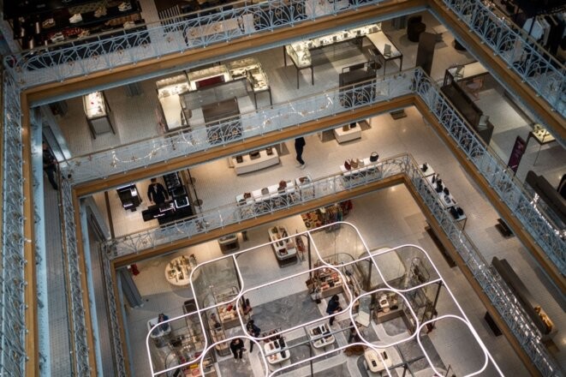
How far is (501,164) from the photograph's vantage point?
1130 cm

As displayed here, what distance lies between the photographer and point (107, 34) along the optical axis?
12078 mm

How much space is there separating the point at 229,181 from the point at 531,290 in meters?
8.72

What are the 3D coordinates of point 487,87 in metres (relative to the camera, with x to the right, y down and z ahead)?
(5.52, -2.71, 14.85)

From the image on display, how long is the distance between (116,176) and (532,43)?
940cm

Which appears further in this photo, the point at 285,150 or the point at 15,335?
the point at 285,150

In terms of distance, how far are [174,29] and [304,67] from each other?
3760 millimetres

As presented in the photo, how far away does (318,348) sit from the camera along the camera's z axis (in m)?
14.3

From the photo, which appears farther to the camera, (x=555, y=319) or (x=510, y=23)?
(x=555, y=319)

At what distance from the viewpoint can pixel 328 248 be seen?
16.4m

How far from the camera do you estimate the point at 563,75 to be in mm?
8984

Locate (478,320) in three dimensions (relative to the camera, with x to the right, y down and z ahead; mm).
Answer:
(5141, 3461, 14500)

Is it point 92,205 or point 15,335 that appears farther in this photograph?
point 92,205

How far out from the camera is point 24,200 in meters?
8.98

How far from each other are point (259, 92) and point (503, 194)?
6573 mm

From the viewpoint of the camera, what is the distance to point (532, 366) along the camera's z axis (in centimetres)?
1150

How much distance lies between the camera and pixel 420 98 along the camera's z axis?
13891mm

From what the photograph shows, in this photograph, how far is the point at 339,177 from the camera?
1524cm

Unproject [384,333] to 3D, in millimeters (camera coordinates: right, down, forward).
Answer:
(2695, 3839, 14562)

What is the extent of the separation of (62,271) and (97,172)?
3308mm

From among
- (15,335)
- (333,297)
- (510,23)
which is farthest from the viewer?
(333,297)

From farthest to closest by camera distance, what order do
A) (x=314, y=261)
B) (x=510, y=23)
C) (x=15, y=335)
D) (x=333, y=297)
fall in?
(x=314, y=261) > (x=333, y=297) > (x=510, y=23) > (x=15, y=335)

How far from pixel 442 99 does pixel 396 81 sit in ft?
5.17
